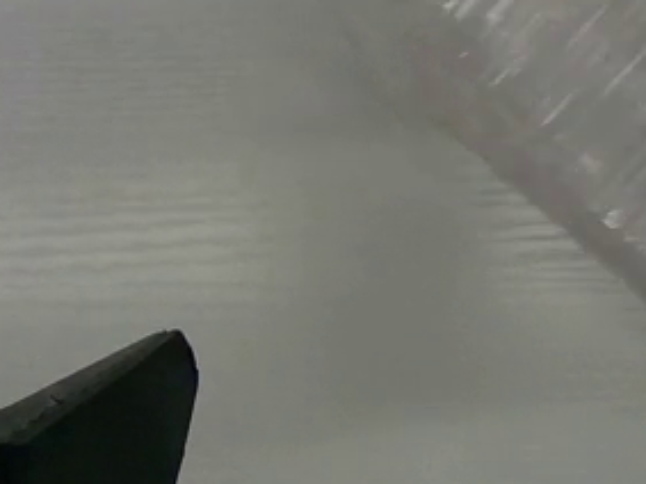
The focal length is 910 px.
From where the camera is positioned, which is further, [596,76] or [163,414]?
[596,76]

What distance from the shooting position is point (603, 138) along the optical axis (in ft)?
0.839

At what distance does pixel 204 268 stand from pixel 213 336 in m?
0.022

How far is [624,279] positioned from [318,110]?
106 mm

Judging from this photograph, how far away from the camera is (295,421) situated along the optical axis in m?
0.289

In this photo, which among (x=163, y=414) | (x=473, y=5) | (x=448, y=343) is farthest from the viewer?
(x=448, y=343)

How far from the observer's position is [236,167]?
0.266 metres

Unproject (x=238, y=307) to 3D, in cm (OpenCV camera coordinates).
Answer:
(-2.4, 1.9, 27.9)

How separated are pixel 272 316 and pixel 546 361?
0.282 feet

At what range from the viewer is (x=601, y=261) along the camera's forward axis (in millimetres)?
267

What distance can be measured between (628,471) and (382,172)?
130 millimetres

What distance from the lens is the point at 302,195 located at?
10.51 inches

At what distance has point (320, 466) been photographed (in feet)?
0.964

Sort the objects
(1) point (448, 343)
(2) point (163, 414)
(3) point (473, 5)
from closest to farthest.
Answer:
(2) point (163, 414)
(3) point (473, 5)
(1) point (448, 343)

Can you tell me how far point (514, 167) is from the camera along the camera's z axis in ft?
0.854

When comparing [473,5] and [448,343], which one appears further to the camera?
[448,343]

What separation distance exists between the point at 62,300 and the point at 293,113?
0.289 feet

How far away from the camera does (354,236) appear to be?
27.0 centimetres

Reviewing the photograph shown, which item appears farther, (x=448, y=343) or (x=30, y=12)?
(x=448, y=343)

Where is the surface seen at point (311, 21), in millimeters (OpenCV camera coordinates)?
(-3, -61, 252)

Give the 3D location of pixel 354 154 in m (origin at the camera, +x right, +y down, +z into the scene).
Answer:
(0.010, -0.025, 0.262)

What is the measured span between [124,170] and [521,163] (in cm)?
11.3

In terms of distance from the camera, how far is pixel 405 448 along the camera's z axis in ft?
0.953
